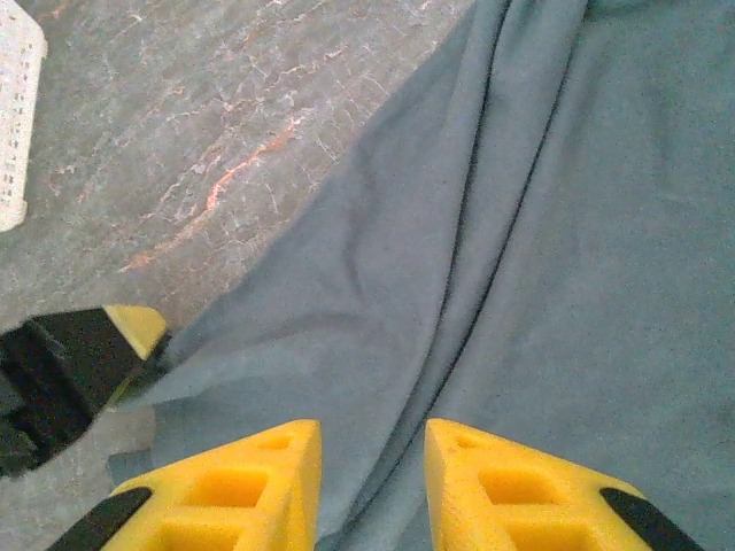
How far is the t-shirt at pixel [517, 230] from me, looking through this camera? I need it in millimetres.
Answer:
Somewhere near 226mm.
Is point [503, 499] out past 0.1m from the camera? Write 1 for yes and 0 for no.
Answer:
0
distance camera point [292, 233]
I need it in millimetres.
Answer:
I'd estimate 279mm.
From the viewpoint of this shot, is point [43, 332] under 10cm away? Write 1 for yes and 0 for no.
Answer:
0
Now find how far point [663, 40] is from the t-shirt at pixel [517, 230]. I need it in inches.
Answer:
That's roughly 4.4in.
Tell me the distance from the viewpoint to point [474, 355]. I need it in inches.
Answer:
That's 8.9in.
